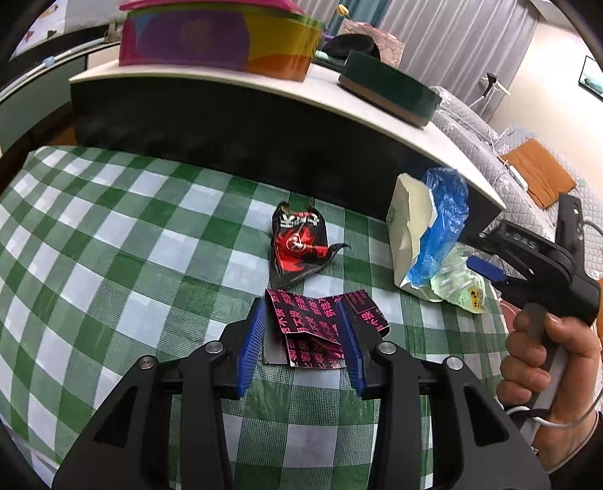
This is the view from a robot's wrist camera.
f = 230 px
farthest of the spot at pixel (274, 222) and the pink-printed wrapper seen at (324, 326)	the spot at pixel (274, 222)
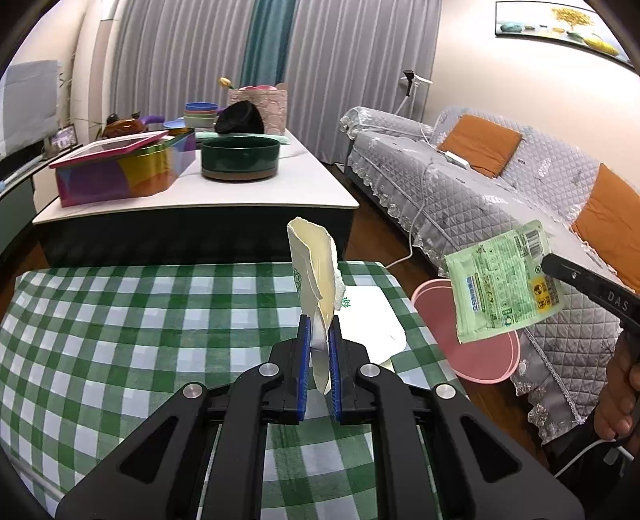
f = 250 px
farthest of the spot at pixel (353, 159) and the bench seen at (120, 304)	the spot at pixel (353, 159)
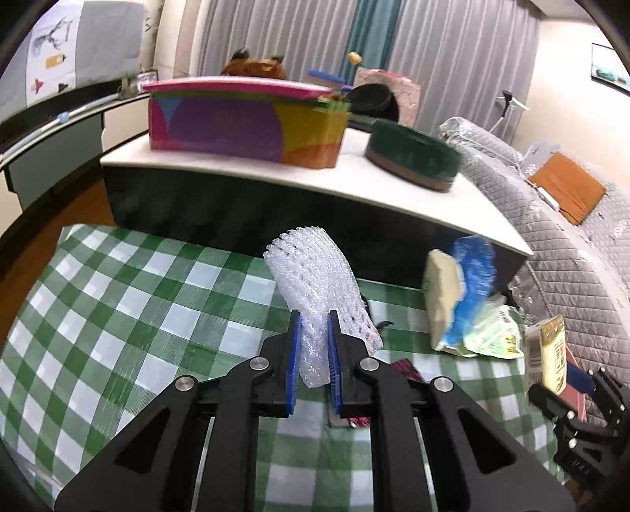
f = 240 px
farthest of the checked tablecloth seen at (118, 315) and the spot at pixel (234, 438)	the checked tablecloth seen at (118, 315)
